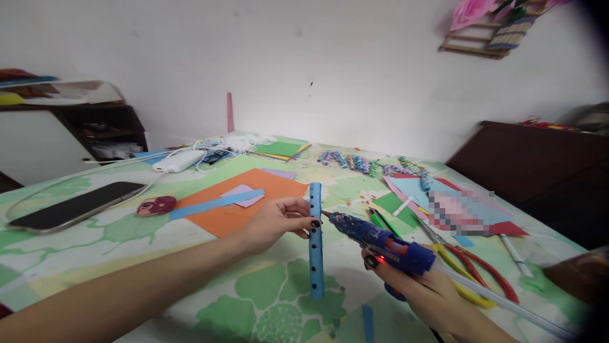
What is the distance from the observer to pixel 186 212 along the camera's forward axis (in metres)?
0.303

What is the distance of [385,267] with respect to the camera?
141 millimetres

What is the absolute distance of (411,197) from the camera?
446 mm

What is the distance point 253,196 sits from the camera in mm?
360

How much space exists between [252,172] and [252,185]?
84 mm

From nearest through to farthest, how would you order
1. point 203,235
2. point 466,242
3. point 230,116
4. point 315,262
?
1. point 315,262
2. point 203,235
3. point 466,242
4. point 230,116

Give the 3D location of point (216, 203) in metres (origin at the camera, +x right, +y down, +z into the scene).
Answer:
(-0.198, 0.090, 0.328)

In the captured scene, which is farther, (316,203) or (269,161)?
(269,161)

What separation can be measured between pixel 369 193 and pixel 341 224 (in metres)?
0.304

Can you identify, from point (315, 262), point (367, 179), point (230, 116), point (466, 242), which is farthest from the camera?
point (230, 116)

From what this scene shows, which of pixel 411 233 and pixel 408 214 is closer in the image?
pixel 411 233

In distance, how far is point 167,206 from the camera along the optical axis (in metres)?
0.295

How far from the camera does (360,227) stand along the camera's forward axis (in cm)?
15.8

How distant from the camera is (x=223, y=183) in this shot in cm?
40.1

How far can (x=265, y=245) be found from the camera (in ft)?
0.623

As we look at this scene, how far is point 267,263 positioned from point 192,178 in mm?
344

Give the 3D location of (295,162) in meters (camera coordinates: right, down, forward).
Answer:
(-0.042, -0.051, 0.581)

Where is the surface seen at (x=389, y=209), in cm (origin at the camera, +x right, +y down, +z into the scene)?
(21.4, 12.5, 38.4)

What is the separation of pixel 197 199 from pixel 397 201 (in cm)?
51.0

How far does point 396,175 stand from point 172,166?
0.725 meters

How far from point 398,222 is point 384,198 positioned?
98 mm

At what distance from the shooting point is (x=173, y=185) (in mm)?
370

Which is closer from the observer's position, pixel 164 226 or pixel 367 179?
pixel 164 226
